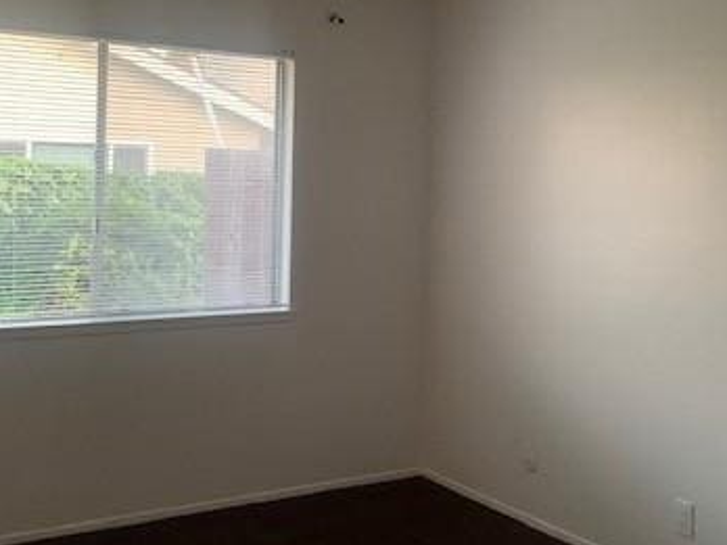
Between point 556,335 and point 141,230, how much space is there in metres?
1.87

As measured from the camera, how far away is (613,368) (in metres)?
4.07

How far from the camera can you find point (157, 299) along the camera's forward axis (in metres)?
4.32

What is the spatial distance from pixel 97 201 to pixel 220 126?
0.67 metres

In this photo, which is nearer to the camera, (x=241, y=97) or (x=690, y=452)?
(x=690, y=452)

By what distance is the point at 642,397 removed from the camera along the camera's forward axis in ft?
13.0

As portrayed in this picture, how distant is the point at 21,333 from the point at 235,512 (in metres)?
1.27

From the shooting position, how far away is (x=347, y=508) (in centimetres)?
459

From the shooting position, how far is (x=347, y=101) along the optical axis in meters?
4.69

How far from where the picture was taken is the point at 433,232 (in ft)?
16.4

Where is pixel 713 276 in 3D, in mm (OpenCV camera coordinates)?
(1287, 10, 3662)

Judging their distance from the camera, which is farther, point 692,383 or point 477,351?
point 477,351

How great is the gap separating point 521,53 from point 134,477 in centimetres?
254

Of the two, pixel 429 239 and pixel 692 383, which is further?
pixel 429 239

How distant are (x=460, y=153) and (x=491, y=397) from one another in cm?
118

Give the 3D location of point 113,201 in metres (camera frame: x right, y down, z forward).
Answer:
(-1.07, -0.31, 4.15)

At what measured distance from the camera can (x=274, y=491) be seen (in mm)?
4667

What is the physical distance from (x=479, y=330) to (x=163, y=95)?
6.07 feet

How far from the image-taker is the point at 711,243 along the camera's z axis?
12.0 feet

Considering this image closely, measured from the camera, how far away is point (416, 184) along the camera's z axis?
498cm

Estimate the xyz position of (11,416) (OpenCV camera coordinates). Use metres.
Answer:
(-1.42, 0.58, 3.95)
